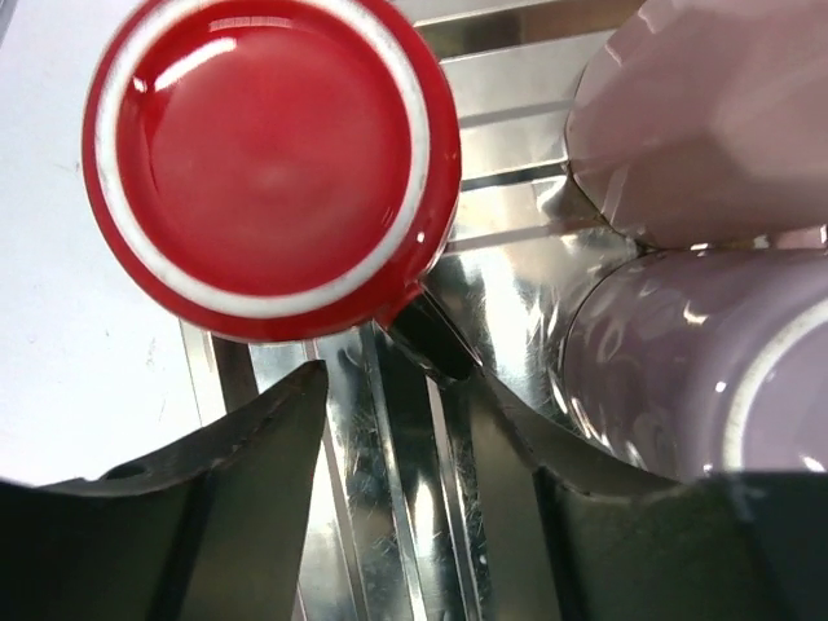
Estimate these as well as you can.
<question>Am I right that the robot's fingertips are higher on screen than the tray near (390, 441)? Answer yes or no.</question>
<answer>yes</answer>
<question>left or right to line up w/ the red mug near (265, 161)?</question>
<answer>left</answer>
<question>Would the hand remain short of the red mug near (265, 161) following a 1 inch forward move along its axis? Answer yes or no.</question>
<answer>no</answer>
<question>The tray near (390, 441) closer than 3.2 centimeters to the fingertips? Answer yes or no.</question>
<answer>no</answer>
